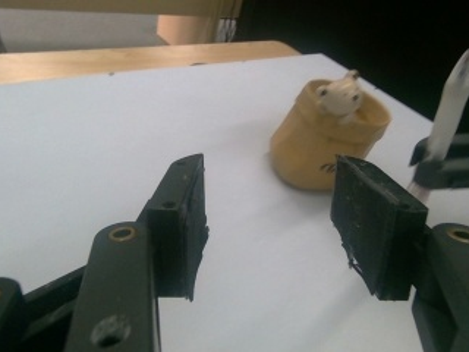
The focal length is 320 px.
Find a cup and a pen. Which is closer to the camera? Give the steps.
Cup: pixel (329, 135), depth ≈ 24.7 cm
Pen: pixel (456, 91), depth ≈ 16.2 cm
Comparison: 16.2 < 24.7
Closer: pen
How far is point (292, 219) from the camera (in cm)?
25.7
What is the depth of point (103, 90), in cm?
32.3
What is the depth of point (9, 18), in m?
1.90
